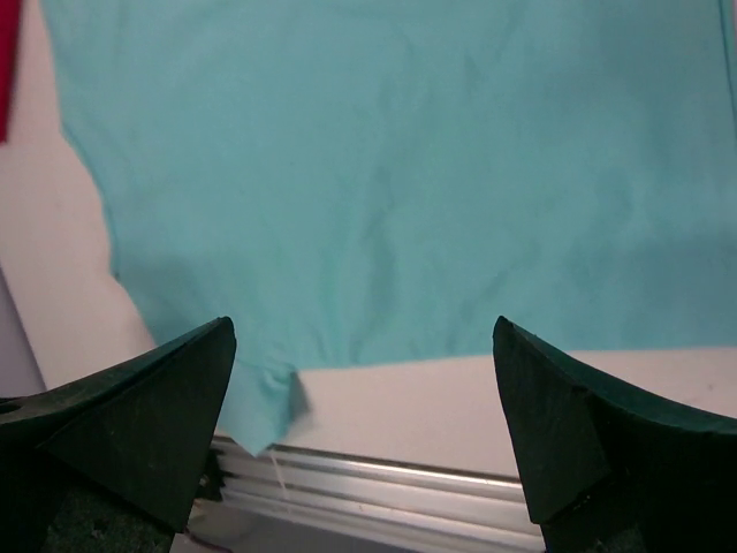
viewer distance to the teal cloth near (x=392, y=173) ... 340 millimetres
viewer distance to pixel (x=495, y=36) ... 281 millimetres
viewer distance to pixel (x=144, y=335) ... 556 millimetres
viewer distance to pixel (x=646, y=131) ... 257 millimetres
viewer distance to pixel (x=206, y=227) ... 450 millimetres
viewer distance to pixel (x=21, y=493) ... 62 millimetres
